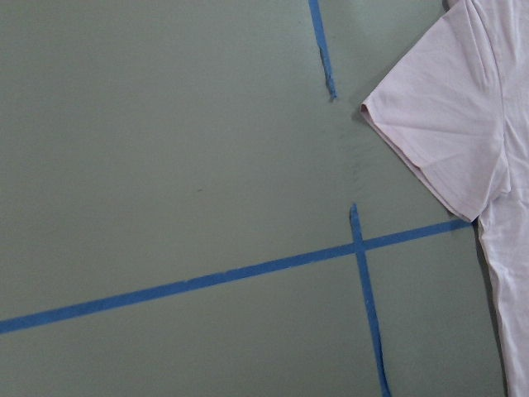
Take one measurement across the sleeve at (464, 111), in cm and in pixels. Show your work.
Actual size ≈ 15.4 cm
Opposite edges: (410, 51), (506, 157)
Apparent size = √((506 − 410)² + (157 − 51)²) = 143 px
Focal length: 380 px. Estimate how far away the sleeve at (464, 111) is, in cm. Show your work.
Distance = focal length × actual size ÷ apparent size = 380 × 15.4 ÷ 143 = 40.9 cm
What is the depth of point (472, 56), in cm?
42.6
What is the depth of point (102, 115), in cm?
33.4
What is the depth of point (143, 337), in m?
0.328
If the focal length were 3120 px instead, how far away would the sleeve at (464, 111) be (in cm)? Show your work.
Distance = focal length × actual size ÷ apparent size = 3120 × 15.4 ÷ 143 = 336.0 cm
